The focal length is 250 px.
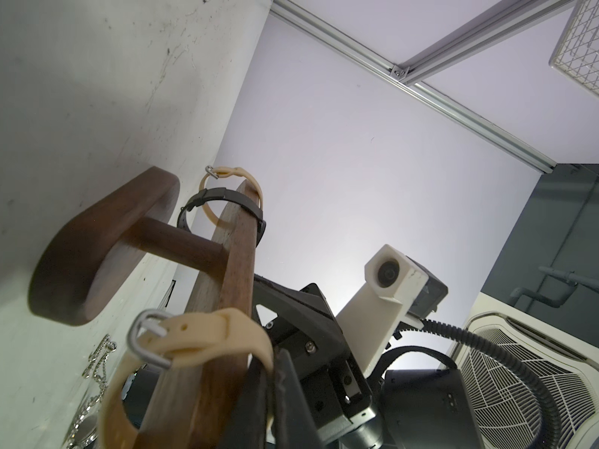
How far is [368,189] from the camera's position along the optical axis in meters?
0.772

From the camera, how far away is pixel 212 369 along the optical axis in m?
0.081

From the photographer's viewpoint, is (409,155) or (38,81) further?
(409,155)

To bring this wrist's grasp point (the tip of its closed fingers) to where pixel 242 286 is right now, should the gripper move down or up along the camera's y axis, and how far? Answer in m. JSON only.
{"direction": "up", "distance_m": 0.020}

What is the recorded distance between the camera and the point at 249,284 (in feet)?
0.422

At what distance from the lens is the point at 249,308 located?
0.380ft

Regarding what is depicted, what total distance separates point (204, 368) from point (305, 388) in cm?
12.8

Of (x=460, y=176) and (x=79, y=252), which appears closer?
(x=79, y=252)

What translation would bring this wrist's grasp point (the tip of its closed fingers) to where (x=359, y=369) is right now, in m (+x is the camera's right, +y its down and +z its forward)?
(0.053, 0.049, 0.094)

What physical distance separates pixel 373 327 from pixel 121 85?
0.208 metres

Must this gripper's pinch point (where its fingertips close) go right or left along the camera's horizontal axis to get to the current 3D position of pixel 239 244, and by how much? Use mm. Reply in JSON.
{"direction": "left", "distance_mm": 28}

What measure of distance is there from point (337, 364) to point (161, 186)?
0.173 m

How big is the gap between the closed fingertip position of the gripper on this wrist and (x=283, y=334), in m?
0.103

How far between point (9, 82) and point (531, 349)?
7.907ft

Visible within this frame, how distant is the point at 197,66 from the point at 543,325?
2396 mm

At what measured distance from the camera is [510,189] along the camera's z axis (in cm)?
87.3

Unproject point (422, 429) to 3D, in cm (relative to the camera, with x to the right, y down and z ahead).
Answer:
(9.3, 14.7, 20.5)

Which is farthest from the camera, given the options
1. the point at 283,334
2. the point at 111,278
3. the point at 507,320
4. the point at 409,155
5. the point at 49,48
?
the point at 507,320

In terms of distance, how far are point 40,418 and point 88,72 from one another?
7.53 inches

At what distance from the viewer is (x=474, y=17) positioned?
1.595ft

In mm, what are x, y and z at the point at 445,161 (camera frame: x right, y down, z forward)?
(432, -177, 807)

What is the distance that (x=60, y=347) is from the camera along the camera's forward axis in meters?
0.131

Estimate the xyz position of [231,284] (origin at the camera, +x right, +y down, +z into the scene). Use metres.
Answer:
(-0.034, 0.028, 0.121)

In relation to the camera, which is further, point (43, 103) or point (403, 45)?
point (403, 45)

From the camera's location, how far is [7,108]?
0.055 metres

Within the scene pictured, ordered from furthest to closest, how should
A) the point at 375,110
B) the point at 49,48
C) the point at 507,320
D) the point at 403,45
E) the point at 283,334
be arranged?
the point at 507,320
the point at 375,110
the point at 403,45
the point at 283,334
the point at 49,48

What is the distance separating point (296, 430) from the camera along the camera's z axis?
0.061 metres
